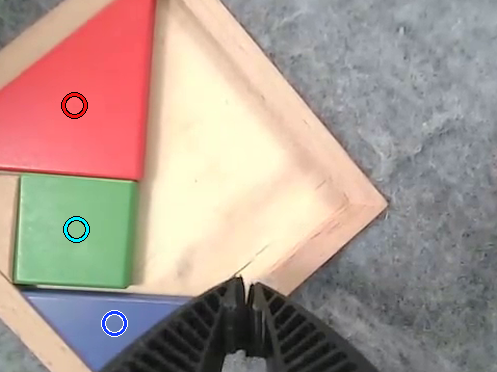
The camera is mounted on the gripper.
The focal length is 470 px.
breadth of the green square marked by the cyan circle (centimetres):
3.8
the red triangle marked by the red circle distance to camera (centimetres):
15.8
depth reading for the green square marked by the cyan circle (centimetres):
15.6
